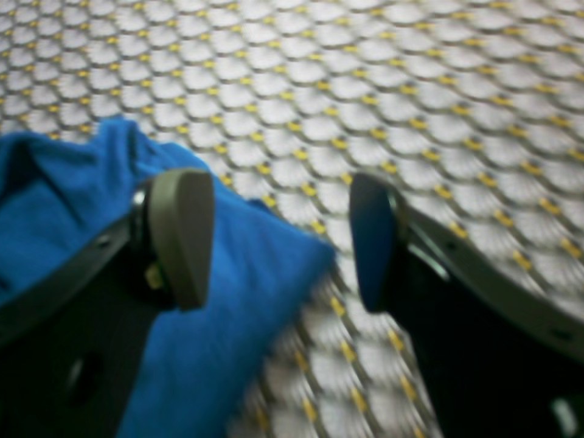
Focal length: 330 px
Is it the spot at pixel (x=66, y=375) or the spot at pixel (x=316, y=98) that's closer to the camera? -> spot at pixel (x=66, y=375)
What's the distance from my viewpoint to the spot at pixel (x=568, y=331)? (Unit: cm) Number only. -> 5
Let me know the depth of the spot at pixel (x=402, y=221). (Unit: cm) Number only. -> 8
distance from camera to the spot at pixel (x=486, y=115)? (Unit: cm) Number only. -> 23
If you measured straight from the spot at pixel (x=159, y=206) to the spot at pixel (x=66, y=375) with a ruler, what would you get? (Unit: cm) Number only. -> 4
